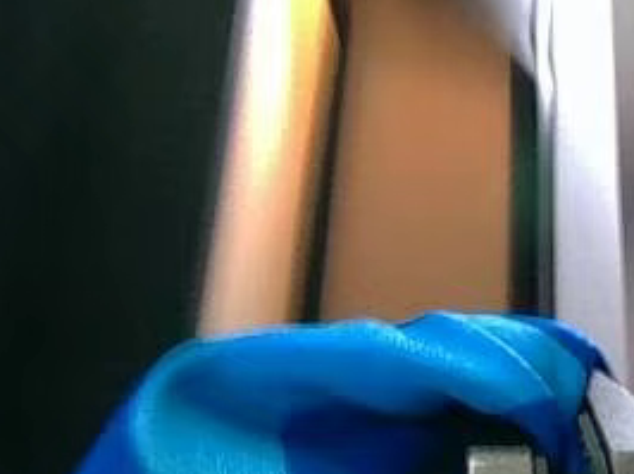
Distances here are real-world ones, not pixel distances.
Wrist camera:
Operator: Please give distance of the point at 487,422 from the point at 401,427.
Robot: 0.8 cm
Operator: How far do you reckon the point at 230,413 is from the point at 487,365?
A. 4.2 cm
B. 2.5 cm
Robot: B
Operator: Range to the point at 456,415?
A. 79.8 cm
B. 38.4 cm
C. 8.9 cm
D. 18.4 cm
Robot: C
